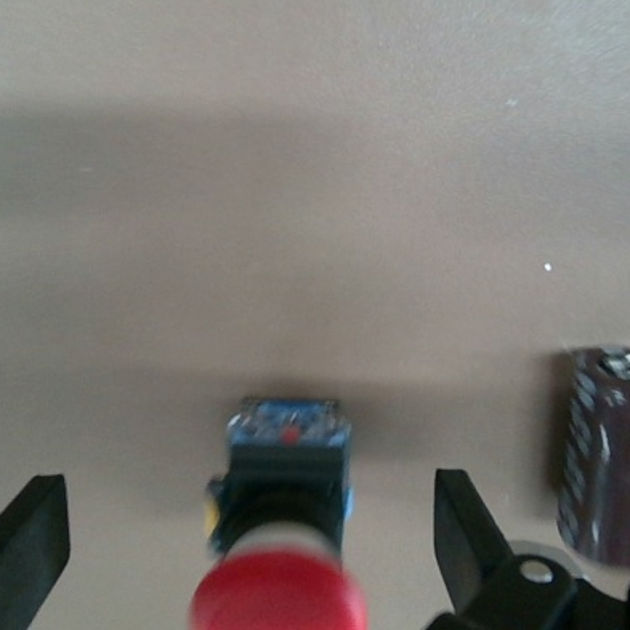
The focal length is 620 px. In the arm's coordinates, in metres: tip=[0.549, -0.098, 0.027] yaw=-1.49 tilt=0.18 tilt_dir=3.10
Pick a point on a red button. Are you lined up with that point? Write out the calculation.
Red button: at (268, 589)
Spot straight below the gripper: (254, 487)
Error right in the picture: about 0.005 m
Error up in the picture: about 0.001 m
Picture right, in the arm's axes = (cos(yaw), sin(yaw)) = (cos(-1.49), sin(-1.49)) = (0.081, -0.997)
Picture up, in the arm's axes = (-sin(yaw), cos(yaw)) = (0.997, 0.081)
Move = error right * picture right + error up * picture up = 0.005 * (0.081, -0.997) + 0.001 * (0.997, 0.081) = (0.001, -0.005) m
Target = tip + move = (0.549, -0.098) + (0.001, -0.005) = (0.550, -0.103) m
Distance to move = sqrt(0.001^2 + (-0.005)^2) = 0.005 m
Lined up (within 0.02 m)? 0.005 < 0.02, so yes
